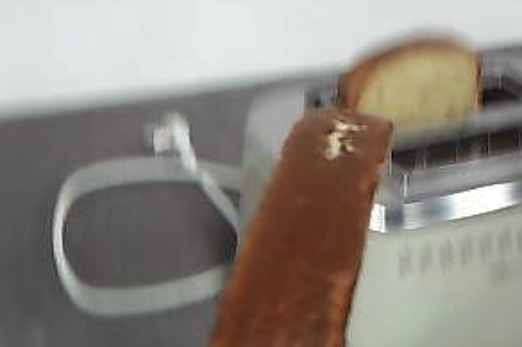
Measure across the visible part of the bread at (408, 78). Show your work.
Actual size ~ 5.6 cm
Endpoints: (399, 45), (423, 127)
Apparent size = sqrt((423 - 399)**2 + (127 - 45)**2) = 85 px
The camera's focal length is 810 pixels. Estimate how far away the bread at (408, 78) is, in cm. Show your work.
Depth = focal length * actual size / apparent size = 810 * 5.6 / 85 = 53.4 cm
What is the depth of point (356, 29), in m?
0.971
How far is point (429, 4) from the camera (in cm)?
99.6
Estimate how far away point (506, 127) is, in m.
0.514
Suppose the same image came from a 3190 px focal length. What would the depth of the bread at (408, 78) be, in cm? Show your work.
Depth = focal length * actual size / apparent size = 3190 * 5.6 / 85 = 210.2 cm
